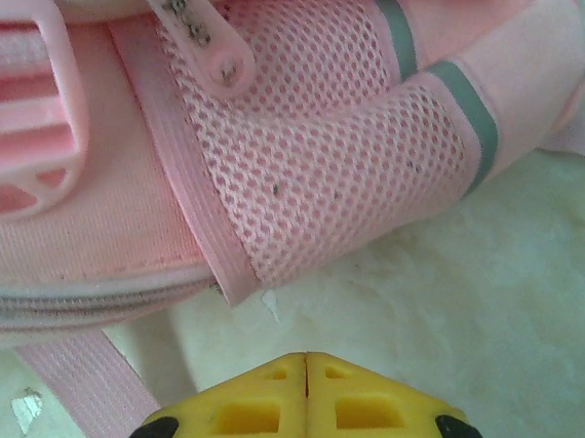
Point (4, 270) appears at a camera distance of 3.6 in.
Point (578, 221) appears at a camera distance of 7.6 in.
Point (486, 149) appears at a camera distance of 4.9 in.
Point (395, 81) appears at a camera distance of 4.8 in.
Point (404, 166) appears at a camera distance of 4.5 in.
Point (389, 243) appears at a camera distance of 7.6 in.
